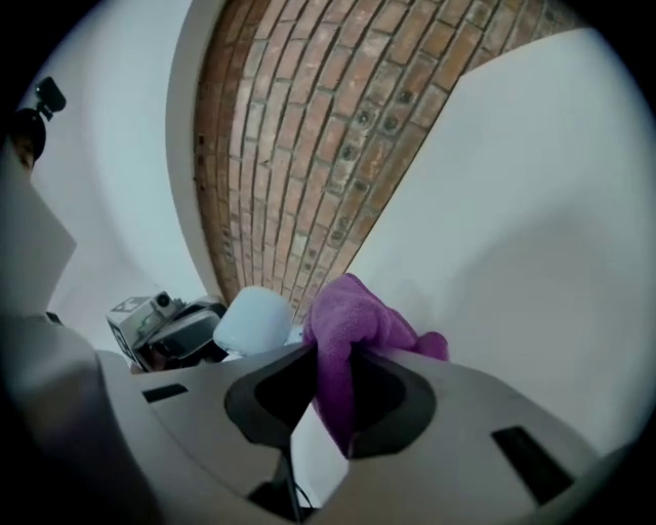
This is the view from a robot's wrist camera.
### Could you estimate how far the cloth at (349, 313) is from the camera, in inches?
roughly 3.9 in

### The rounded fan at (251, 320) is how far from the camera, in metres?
roughly 0.104 m

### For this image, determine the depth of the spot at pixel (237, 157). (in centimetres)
roughly 39.2 cm

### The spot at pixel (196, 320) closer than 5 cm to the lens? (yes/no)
no

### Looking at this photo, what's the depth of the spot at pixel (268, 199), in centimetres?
roughly 47.6 cm

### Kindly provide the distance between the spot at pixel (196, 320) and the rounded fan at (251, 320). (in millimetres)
roughly 64 mm

